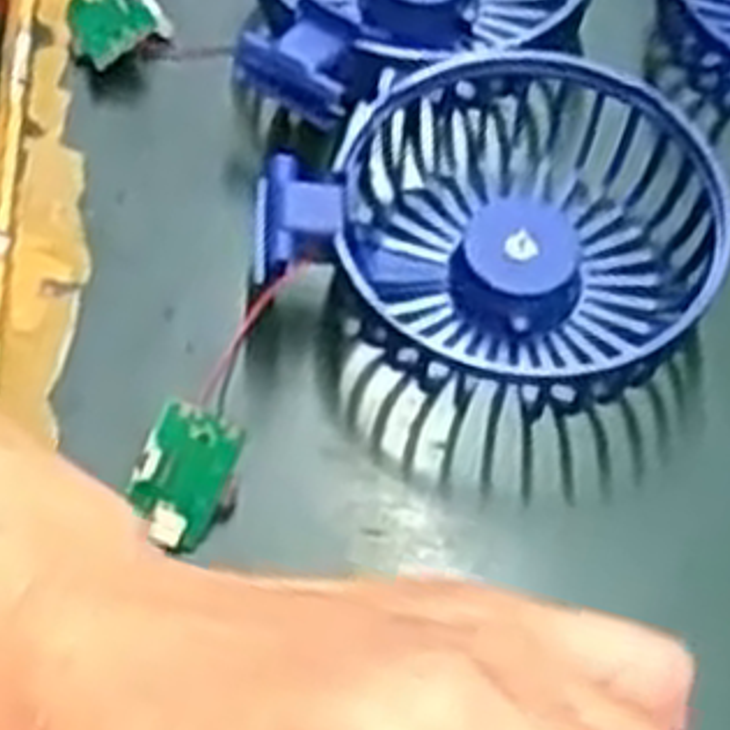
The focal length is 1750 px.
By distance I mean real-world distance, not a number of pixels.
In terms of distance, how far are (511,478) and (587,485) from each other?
0.057 ft

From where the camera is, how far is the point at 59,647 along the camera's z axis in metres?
0.280

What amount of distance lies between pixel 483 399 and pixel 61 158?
12.6cm

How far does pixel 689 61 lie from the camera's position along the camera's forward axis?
45.6cm

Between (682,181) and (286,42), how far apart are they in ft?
0.332

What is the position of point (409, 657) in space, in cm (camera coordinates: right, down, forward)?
(0.7, 4.4, 26.8)

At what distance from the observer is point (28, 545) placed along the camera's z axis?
0.970 ft

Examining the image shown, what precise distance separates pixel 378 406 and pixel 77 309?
7.8cm

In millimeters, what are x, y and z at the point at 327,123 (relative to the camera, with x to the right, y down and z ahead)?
(-9, -59, 429)

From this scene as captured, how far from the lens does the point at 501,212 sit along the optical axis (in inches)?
16.61

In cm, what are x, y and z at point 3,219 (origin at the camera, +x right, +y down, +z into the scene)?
(-9.0, -3.7, 43.4)

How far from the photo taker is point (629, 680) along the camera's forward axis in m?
0.291

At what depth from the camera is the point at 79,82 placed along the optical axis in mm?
456

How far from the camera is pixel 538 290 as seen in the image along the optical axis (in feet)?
1.351

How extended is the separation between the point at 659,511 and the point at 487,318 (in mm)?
59

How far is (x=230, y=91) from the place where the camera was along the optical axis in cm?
45.7

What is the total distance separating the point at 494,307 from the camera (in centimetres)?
41.3
